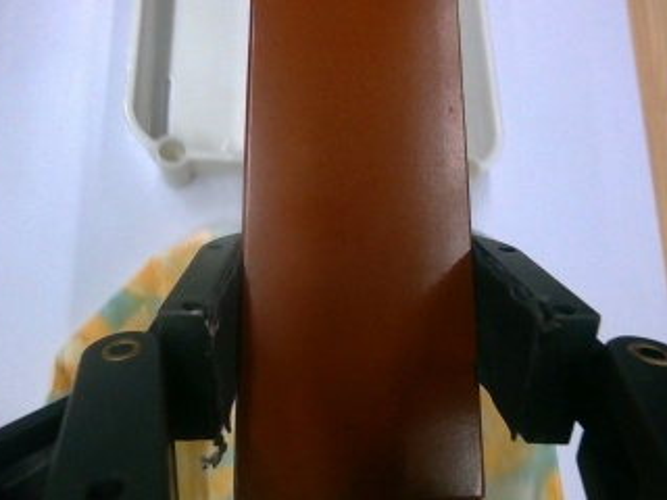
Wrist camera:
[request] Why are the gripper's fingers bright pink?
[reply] The gripper's fingers are black, not bright pink.
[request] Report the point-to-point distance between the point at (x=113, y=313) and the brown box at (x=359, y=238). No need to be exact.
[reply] 7 inches
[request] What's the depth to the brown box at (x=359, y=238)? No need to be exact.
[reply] 3 inches
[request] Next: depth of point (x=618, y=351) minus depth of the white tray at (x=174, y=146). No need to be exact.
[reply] -6 inches
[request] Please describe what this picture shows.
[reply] A black gripper holds a glossy reddish-brown rectangular object above a white surface, with a white plastic tray-like item and a yellow, orange and green checked material behind it.
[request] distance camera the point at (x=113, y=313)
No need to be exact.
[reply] 9 inches
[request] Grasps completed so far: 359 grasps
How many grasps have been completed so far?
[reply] A total of 359 grasps have been completed so far.
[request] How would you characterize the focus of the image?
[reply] Somewhat soft and slightly blurry.
